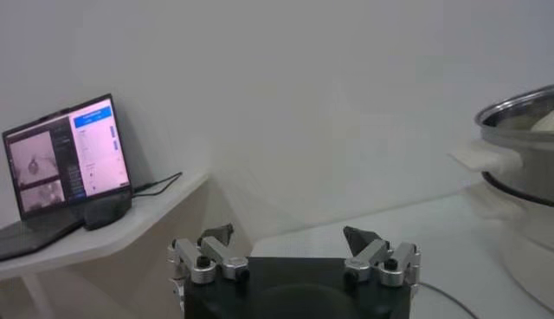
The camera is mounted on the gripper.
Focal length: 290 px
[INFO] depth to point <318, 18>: 0.60 m
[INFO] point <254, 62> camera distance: 0.64 m
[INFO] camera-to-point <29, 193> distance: 0.78 m
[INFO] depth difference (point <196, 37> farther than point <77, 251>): 0.24 m
